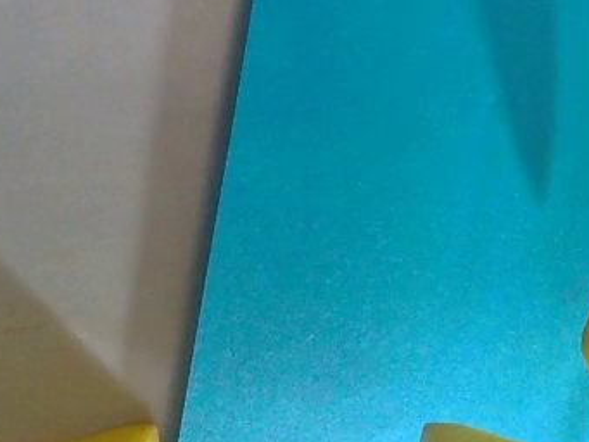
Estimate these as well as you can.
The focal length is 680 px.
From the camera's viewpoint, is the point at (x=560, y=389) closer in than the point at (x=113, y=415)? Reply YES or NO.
NO.
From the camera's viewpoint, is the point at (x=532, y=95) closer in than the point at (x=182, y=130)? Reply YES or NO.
NO.
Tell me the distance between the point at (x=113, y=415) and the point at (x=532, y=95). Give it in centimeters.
7.2
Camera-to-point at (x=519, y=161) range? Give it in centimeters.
10.2
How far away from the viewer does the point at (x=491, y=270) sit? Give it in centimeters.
10.9
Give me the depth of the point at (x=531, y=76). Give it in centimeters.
9.6
